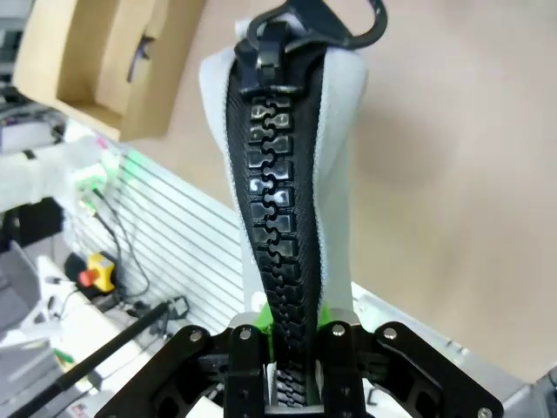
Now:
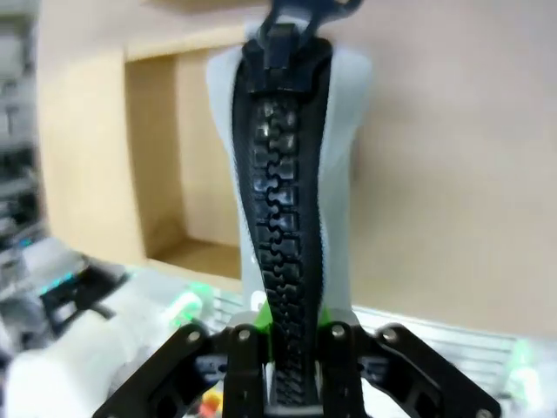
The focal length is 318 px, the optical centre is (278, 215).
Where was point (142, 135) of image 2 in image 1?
[81, 18]
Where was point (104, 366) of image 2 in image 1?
[11, 191]
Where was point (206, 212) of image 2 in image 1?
[108, 84]
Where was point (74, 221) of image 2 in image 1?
[27, 71]
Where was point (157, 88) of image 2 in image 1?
out of view
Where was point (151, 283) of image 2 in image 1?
[74, 149]
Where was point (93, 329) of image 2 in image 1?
[15, 163]
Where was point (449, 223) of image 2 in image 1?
hidden
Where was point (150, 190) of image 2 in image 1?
[74, 55]
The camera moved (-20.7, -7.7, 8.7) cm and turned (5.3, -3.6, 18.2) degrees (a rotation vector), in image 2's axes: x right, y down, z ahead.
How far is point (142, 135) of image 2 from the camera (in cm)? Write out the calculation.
Match in image 1: (81, 18)
Lens distortion: too large to triangulate
Estimated depth ≈ 30.4 cm
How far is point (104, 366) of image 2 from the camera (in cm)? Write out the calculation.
Match in image 1: (11, 191)
Lens distortion: too large to triangulate
Estimated depth ≈ 40.8 cm
